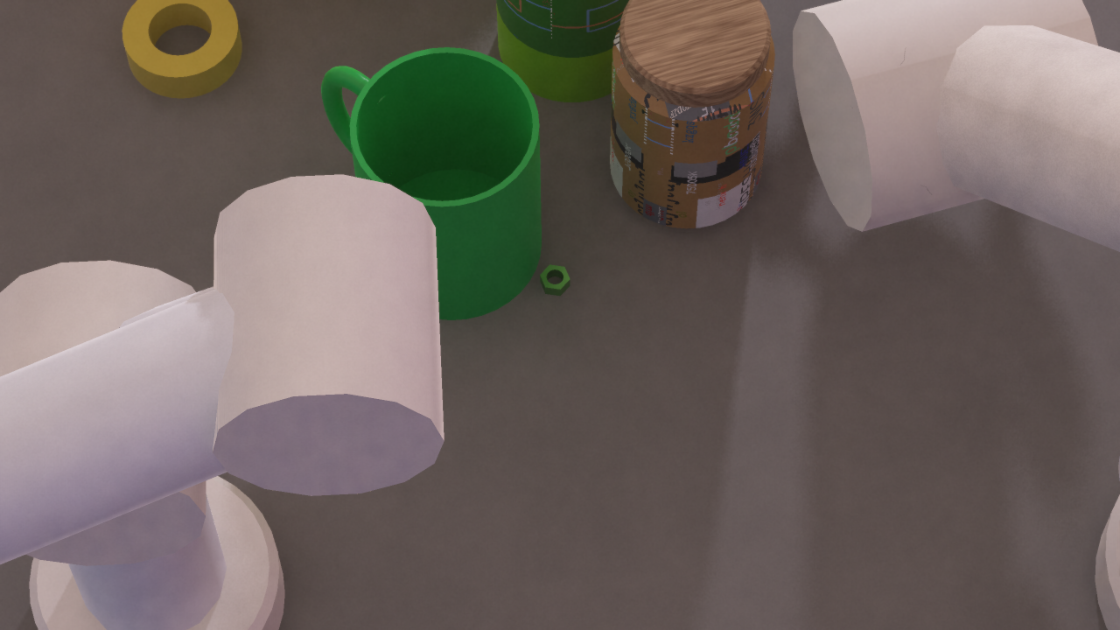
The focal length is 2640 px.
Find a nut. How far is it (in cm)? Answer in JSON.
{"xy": [552, 273], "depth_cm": 128.0}
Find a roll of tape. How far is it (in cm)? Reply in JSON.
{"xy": [185, 68], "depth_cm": 132.1}
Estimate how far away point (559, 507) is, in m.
1.224
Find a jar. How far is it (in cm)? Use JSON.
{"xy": [690, 108], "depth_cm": 120.4}
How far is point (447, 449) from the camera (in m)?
1.239
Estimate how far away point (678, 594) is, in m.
1.202
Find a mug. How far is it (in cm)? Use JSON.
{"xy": [453, 153], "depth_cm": 129.6}
